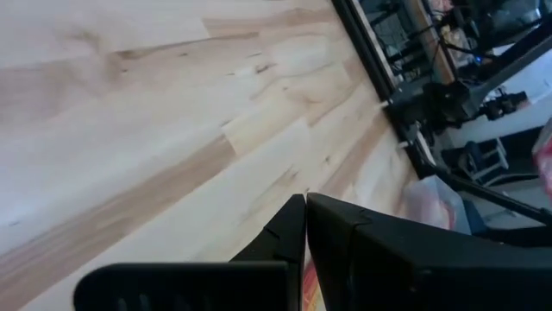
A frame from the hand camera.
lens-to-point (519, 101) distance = 2084 millimetres
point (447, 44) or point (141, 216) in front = point (141, 216)
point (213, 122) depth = 293 millimetres
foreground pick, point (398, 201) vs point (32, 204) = point (32, 204)
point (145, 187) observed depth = 221 millimetres
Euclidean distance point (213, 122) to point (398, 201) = 459 millimetres
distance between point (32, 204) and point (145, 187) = 69 millimetres
